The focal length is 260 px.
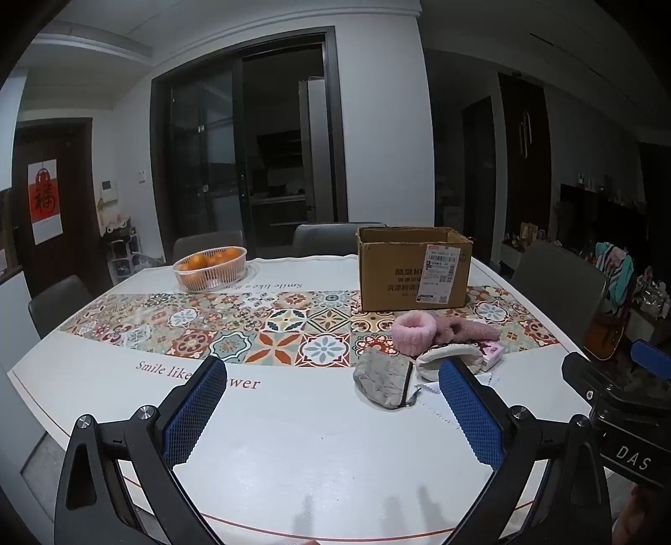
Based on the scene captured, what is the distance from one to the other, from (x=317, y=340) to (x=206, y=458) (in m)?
0.282

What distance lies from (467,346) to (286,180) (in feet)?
12.403

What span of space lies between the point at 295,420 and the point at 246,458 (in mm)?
83

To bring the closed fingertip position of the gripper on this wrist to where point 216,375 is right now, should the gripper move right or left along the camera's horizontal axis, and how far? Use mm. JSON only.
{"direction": "left", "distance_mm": 49}

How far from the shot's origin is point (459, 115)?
283.9 centimetres

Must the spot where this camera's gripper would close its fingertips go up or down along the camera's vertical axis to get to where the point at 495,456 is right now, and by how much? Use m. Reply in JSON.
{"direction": "down", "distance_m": 0.018}

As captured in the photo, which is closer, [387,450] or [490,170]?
[387,450]

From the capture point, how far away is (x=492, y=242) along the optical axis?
102.22 inches

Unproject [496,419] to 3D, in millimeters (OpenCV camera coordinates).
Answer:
(52, 43, 62)

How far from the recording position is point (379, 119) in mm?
1371

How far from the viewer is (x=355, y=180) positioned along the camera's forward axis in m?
1.552

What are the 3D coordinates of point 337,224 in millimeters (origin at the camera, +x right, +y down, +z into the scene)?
(20, -232, 961)

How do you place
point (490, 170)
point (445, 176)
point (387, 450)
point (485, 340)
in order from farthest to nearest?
point (445, 176)
point (490, 170)
point (485, 340)
point (387, 450)

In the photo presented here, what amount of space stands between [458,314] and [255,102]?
12.497 feet

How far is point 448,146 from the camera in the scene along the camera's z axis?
3203 millimetres

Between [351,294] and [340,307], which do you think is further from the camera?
[351,294]

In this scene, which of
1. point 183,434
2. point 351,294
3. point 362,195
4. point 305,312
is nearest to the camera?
point 183,434

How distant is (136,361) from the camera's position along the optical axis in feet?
1.281

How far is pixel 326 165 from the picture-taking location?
64.41 inches

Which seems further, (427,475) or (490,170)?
(490,170)

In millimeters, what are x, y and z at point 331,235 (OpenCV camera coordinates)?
(-6, -183, 949)

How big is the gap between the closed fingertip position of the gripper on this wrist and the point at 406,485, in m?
0.202

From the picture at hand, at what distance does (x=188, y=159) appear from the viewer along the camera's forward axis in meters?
1.644

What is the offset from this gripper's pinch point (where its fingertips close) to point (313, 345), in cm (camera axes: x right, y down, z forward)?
(-3.4, 7.1, 31.6)

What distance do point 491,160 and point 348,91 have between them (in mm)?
2040

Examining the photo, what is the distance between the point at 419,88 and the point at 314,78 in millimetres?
764

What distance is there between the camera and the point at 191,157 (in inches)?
64.54
